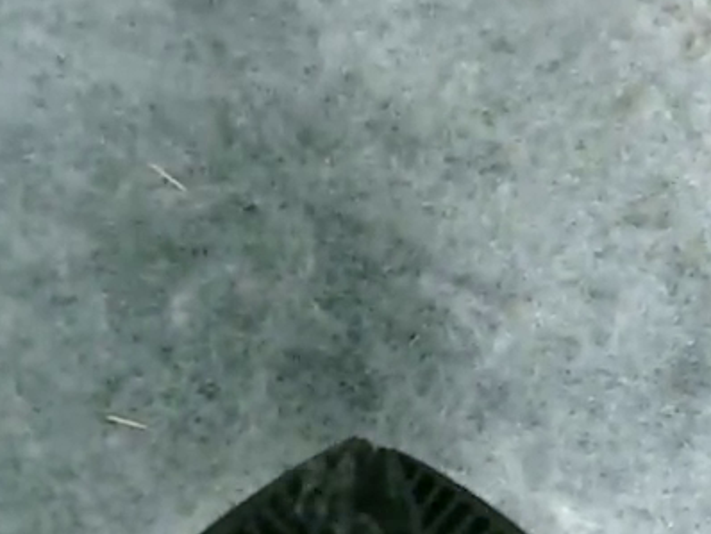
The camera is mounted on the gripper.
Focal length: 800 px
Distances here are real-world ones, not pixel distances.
Query: So how far is the spot at (535, 208) from the spot at (124, 22)?
Result: approx 9.6 cm
Query: Please tell me the depth of the spot at (8, 147) as seen from the camera.
Result: Estimated at 16.9 cm.
Query: camera to the spot at (224, 265) distance pls
Result: Close to 16.3 cm.
Query: In this image, is the spot at (186, 504) over 8 cm away from the camera? Return a boolean.
Result: True
Query: Distance from the spot at (8, 147) to the spot at (381, 161)?
Result: Approximately 7.4 cm.
